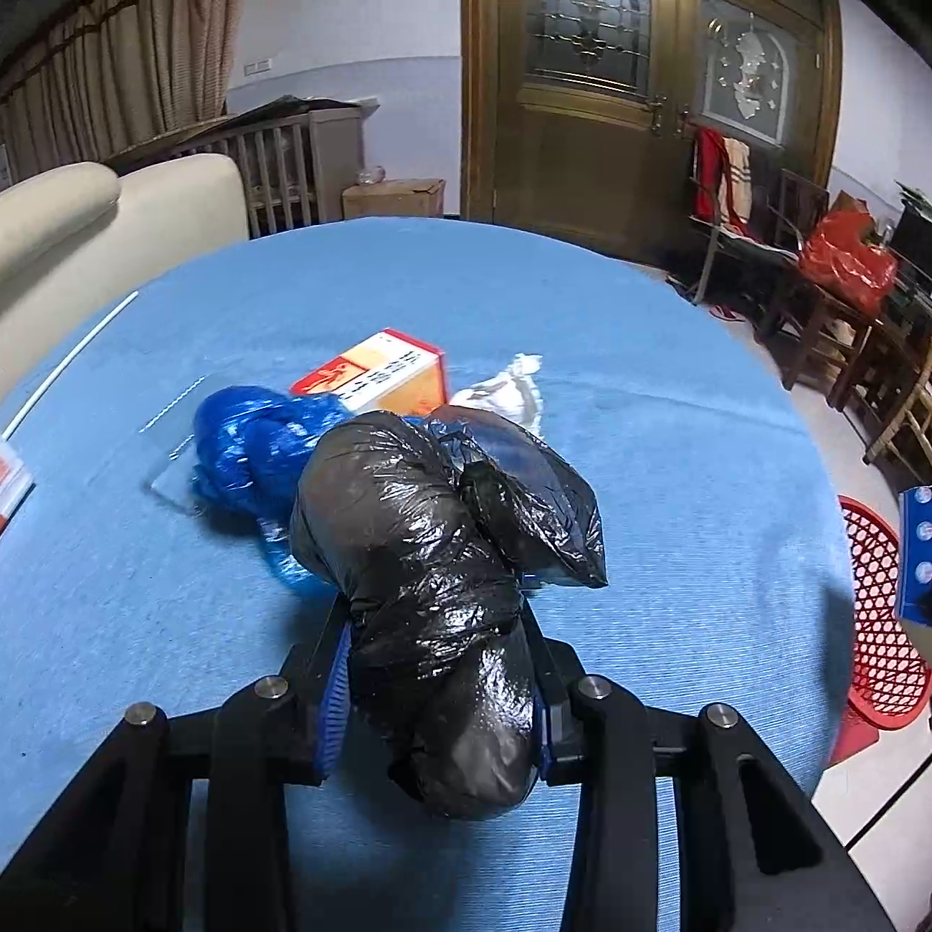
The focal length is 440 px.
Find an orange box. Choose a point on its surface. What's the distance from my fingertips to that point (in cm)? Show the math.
Where the fingertips would meet: pixel (423, 606), depth ≈ 13.1 cm
Orange box: pixel (393, 373), depth ≈ 23.7 cm
Ahead = object depth − fingertip depth = 23.7 − 13.1 = 10.6 cm
Right of the fingertips ≈ -1.7 cm
Down from the fingertips ≈ -10.0 cm
Total distance = √(ahead² + right² + down²) = √(10.6² + (-1.7)² + (-10.0)²) = 14.7 cm
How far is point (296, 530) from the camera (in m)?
0.115
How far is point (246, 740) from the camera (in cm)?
6.0
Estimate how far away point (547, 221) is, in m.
2.139
